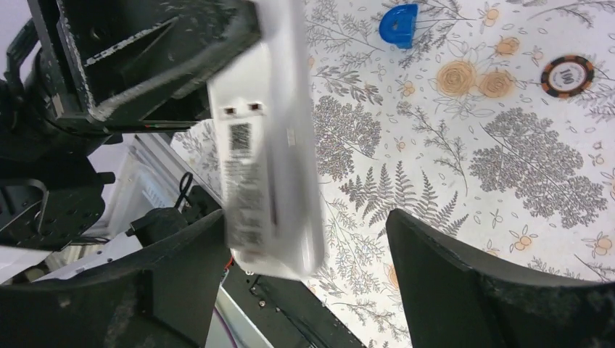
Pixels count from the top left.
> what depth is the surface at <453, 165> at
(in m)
0.351 m
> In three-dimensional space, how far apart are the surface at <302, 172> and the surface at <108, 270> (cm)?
7.6 cm
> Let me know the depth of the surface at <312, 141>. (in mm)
136 mm
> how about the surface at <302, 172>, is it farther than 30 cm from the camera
No
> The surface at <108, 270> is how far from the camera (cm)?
7.8 cm
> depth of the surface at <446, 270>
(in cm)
8.6 cm
